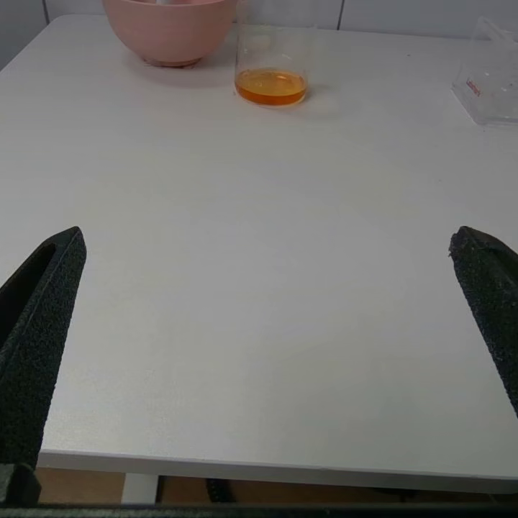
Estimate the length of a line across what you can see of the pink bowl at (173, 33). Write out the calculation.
Actual span ≈ 11.6 cm
Edge pixels: (115, 33), (226, 33)
Span in the image = 226 - 115 = 111 px
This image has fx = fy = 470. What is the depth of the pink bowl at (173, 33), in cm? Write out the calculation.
Depth = focal length · actual span / span in the image = 470 · 11.6 / 111 = 49.1 cm
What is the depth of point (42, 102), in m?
0.438
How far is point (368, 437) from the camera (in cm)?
21.9
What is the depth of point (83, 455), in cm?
20.6
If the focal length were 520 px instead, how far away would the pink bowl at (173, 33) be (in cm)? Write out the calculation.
Depth = focal length · actual span / span in the image = 520 · 11.6 / 111 = 54.3 cm
